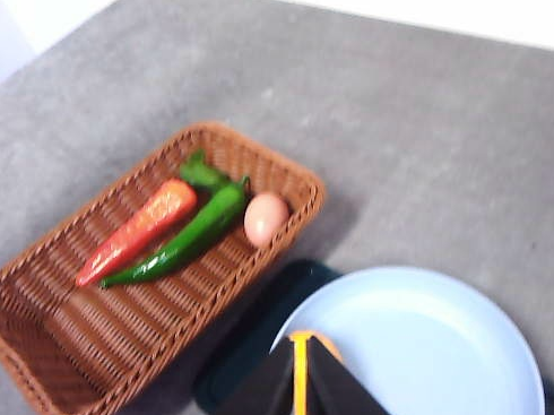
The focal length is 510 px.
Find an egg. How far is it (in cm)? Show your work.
Position in the image: (266, 218)
Opposite edges: (252, 244), (276, 195)
Apparent span = sqrt((276 - 252)^2 + (244 - 195)^2) = 55 px
True span ≈ 5.1 cm
Depth = focal length * true span / apparent span = 510 * 5.1 / 55 = 47.3 cm
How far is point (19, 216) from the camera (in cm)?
60.4
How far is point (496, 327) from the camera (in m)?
0.387
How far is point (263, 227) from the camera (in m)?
0.456
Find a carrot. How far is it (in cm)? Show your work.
Position in the image: (138, 231)
Opposite edges: (87, 285), (189, 186)
Apparent span = sqrt((189 - 87)^2 + (285 - 186)^2) = 142 px
True span ≈ 13.5 cm
Depth = focal length * true span / apparent span = 510 * 13.5 / 142 = 48.5 cm
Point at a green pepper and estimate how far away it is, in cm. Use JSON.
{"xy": [181, 235], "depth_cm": 47.5}
